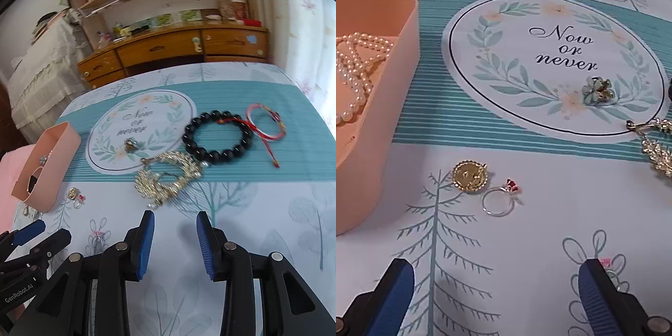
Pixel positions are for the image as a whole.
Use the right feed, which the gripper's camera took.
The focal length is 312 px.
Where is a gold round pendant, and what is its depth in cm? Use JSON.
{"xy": [471, 176], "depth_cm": 17.3}
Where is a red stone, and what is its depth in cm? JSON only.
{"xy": [500, 199], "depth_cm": 17.2}
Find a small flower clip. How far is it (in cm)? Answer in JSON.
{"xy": [599, 90], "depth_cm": 21.5}
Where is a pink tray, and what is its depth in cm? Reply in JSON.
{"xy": [374, 143], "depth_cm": 15.1}
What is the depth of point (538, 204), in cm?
17.4
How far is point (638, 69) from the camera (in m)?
0.254
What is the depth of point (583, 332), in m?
0.140
